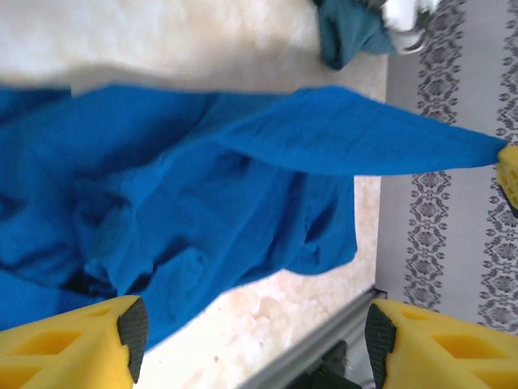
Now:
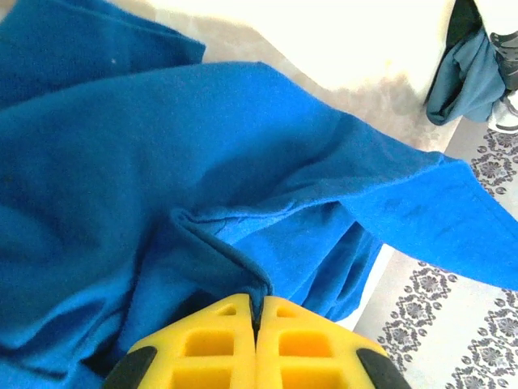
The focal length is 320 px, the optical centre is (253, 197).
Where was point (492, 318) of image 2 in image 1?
[493, 216]
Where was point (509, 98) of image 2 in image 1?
[387, 25]
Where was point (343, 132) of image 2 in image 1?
[209, 102]
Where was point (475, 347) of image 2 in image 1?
[490, 249]
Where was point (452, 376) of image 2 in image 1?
[482, 284]
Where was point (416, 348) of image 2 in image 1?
[441, 272]
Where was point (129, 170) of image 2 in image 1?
[43, 162]
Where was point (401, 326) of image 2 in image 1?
[420, 258]
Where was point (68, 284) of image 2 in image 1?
[26, 227]
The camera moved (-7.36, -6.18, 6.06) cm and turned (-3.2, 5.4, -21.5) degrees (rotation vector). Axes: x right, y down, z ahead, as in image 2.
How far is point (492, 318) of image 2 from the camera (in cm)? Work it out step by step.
In image 1: (493, 216)
Lens distortion: small
Without the rotation = (493, 216) rotated by (3.2, -5.4, 21.5) degrees = (429, 273)
Parallax in x = 429 - 492 = -63 px
Pixels from centre = 429 - 253 = 176 px
Depth = (focal length × move right - pixels from centre × move ahead) / parallax = (320 × (-7.36) - 176 × 6.06) / (-63) = (-2355.2 - 1066.56) / (-63) = -3421.76 / (-63) = 54.3 cm
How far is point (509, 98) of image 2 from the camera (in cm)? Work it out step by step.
In image 1: (387, 25)
Lens distortion: small
Without the rotation = (387, 25) rotated by (3.2, -5.4, 21.5) degrees = (412, 65)
Parallax in x = 412 - 509 = -97 px
Pixels from centre = 412 - 253 = 159 px
Depth = (focal length × move right - pixels from centre × move ahead) / parallax = (320 × (-7.36) - 159 × 6.06) / (-97) = (-2355.2 - 963.54) / (-97) = -3318.74 / (-97) = 34.2 cm
